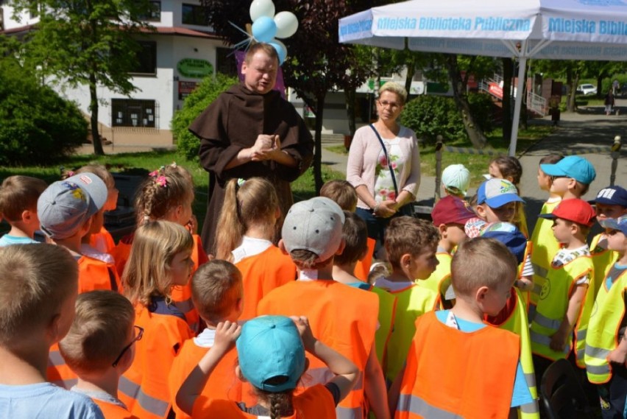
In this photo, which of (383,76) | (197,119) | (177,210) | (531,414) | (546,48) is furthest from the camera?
(383,76)

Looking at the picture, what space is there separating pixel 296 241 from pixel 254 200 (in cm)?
87

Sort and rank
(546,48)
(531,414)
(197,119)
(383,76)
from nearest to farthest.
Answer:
(531,414), (197,119), (546,48), (383,76)

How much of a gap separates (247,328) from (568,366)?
158 cm

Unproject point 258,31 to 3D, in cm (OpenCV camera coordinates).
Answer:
(-44, -143, 502)

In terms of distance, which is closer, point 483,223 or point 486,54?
point 483,223

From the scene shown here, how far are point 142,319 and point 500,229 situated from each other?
6.07 feet

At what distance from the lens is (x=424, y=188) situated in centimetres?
1459

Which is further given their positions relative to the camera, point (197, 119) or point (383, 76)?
point (383, 76)

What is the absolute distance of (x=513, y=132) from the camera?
659cm

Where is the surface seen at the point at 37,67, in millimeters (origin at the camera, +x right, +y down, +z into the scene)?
(-11185, -5749, 25359)

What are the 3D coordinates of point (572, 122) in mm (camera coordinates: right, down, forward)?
(14763, -4942, 35656)

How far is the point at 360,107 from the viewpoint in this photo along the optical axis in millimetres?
38688

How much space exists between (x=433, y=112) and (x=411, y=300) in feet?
68.1

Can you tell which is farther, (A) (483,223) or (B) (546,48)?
(B) (546,48)

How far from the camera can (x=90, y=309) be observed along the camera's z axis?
1972mm

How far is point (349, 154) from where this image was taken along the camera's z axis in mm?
4953

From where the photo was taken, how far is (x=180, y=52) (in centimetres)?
3616

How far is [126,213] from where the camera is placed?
656 centimetres

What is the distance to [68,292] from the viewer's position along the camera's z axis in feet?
5.31

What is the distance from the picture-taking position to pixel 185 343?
7.80ft

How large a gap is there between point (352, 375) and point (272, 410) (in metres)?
0.42

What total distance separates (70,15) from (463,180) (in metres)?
23.4
